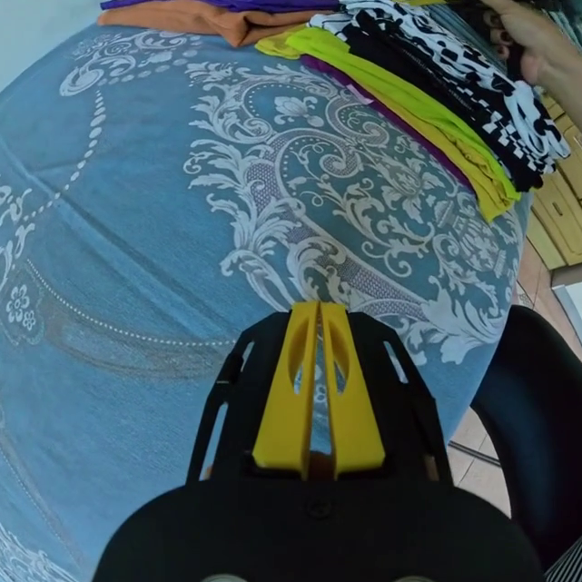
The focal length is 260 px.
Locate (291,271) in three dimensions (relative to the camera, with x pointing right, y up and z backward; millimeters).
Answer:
(0, 17, -229)

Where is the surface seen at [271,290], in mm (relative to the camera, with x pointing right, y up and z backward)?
(-17, 1, -222)

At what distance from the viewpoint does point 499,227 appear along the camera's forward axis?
286 millimetres

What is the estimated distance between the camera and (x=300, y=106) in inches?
11.36

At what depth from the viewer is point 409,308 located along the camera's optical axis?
0.236m

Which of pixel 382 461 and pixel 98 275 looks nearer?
pixel 382 461

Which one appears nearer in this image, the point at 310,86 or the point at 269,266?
the point at 269,266

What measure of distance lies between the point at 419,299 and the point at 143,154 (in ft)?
1.113

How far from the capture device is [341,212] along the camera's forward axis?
253mm

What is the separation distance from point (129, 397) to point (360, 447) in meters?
0.206

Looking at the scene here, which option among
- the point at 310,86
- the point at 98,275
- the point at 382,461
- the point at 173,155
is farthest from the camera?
the point at 310,86

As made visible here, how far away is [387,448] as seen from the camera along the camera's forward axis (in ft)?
0.190

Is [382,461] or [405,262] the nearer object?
[382,461]

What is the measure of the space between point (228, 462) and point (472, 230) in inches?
14.11

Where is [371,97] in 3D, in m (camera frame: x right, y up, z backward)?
(0.109, 0.288, -0.304)

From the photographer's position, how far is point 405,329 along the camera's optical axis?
0.230m

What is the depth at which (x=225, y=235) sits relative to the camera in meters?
0.229

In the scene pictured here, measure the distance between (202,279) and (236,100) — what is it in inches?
9.52

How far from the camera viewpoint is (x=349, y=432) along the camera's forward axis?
0.064 meters

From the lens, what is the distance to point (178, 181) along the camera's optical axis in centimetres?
23.8

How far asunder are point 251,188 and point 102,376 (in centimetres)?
22.4

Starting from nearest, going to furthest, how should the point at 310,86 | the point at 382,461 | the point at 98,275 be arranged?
the point at 382,461 → the point at 98,275 → the point at 310,86

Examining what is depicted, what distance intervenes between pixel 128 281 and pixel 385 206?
0.270 meters
